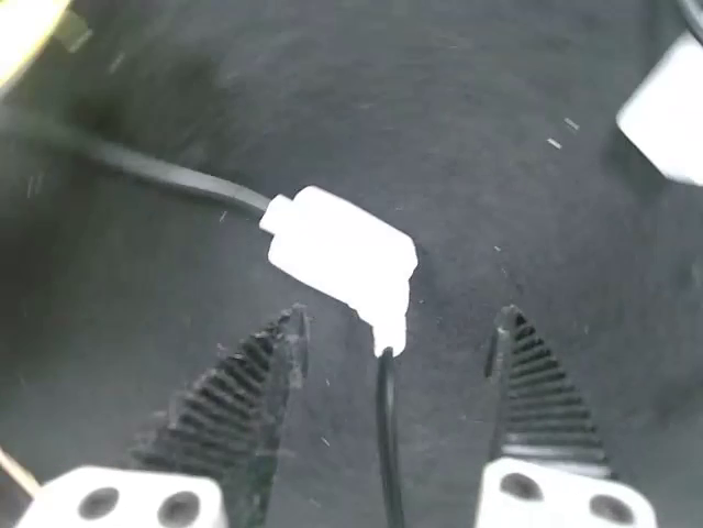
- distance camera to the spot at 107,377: 22.6 cm
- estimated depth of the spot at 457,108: 18.4 cm
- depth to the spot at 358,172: 19.2 cm
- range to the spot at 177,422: 8.9 cm
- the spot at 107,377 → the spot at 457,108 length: 18.9 cm
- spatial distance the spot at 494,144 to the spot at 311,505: 19.7 cm
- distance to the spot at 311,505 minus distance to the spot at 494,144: 6.7 cm
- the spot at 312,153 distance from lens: 18.9 cm
